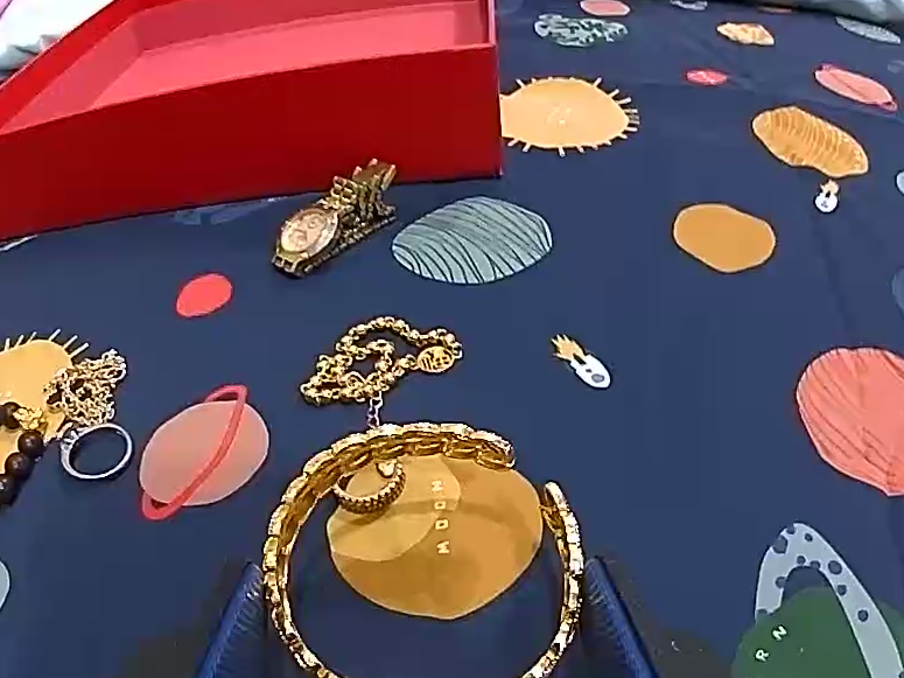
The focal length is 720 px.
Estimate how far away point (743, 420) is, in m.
0.163
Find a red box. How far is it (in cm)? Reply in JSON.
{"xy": [267, 77], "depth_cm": 21.8}
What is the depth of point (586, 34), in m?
0.348
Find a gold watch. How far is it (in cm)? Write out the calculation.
Location: (351, 209)
Opposite edges: (272, 259), (392, 180)
Size in pixels = √((392 - 272)² + (259 - 180)²) = 144 px
Real size ≈ 4.7 cm
Depth = focal length × real size / size in pixels = 720 × 4.7 / 144 = 23.5 cm
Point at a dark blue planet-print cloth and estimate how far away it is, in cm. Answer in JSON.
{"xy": [896, 467], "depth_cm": 14.7}
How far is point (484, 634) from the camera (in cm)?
13.6
